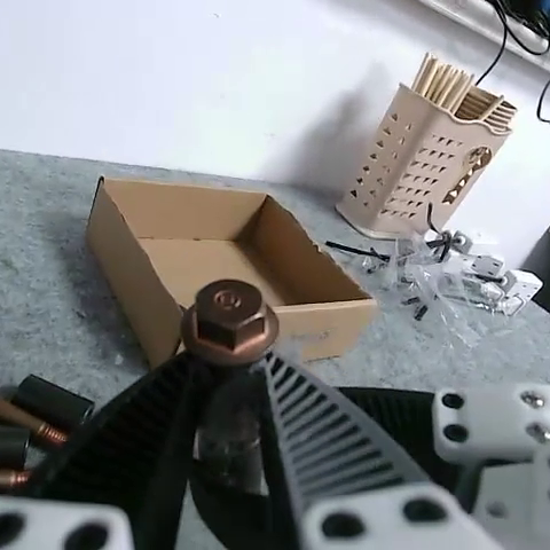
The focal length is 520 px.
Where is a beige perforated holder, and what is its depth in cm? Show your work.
Location: (431, 149)
Endpoints: (386, 237), (452, 114)
Size in pixels = sqrt((452 - 386)^2 + (237 - 114)^2) = 140 px
Real size ≈ 15.2 cm
Depth = focal length * real size / size in pixels = 520 * 15.2 / 140 = 56.5 cm
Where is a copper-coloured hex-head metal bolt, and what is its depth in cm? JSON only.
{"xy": [228, 323], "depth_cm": 10.3}
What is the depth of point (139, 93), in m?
0.468
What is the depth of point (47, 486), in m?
0.082
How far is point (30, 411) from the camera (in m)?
0.233
